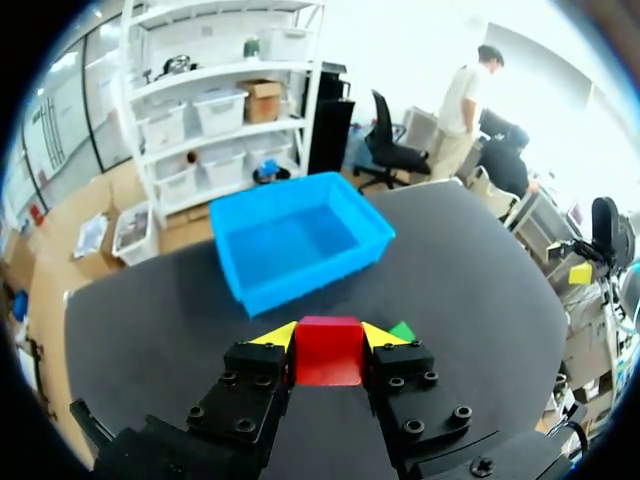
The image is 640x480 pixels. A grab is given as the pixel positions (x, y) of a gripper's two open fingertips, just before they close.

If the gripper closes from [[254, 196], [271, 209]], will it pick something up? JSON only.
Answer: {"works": true}

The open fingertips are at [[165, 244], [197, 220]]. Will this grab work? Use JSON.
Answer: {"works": false, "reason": "misses"}

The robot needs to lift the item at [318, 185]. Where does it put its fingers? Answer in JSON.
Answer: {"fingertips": [[309, 262], [336, 290]]}

